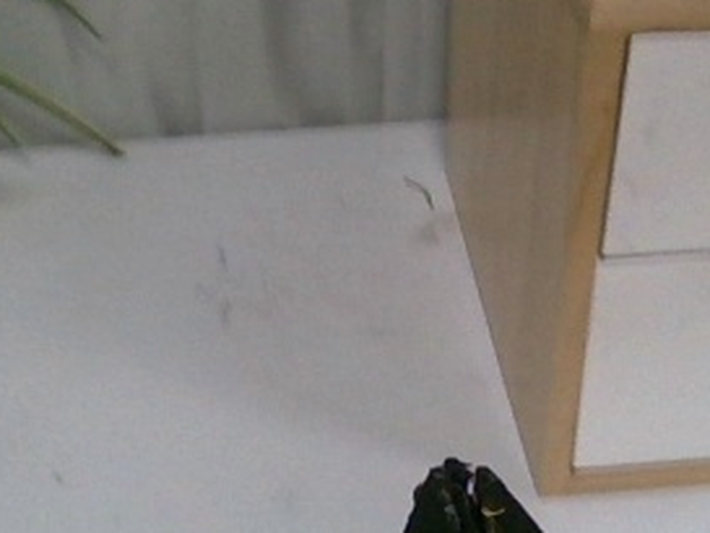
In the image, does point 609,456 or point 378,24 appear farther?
point 378,24

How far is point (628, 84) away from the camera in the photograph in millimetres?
304

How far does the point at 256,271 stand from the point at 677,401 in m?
0.23

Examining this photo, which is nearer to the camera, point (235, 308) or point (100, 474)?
point (100, 474)

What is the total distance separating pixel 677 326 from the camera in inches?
14.09

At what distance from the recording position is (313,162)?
2.055ft

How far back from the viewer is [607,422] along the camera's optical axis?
384mm

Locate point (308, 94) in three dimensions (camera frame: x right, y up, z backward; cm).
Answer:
(-2.9, 10.6, -64.1)

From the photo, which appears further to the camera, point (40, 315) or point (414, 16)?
point (414, 16)

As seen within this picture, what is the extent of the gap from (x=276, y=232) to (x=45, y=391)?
0.16 metres

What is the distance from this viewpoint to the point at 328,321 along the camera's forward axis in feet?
1.66

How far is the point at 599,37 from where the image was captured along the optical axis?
297 millimetres

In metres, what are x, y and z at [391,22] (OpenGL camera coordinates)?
(0.021, 0.144, -0.608)

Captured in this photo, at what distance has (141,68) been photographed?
2.035 ft

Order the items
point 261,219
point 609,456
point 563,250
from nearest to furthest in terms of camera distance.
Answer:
1. point 563,250
2. point 609,456
3. point 261,219

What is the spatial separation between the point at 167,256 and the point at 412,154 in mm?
169

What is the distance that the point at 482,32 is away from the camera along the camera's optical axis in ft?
1.51

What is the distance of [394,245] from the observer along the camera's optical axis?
55.5cm

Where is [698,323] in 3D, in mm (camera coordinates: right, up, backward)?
(118, -19, -358)

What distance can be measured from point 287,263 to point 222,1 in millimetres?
166

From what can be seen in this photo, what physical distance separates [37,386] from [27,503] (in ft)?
0.23

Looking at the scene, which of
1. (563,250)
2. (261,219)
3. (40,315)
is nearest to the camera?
(563,250)

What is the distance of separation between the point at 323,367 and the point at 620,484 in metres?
0.14
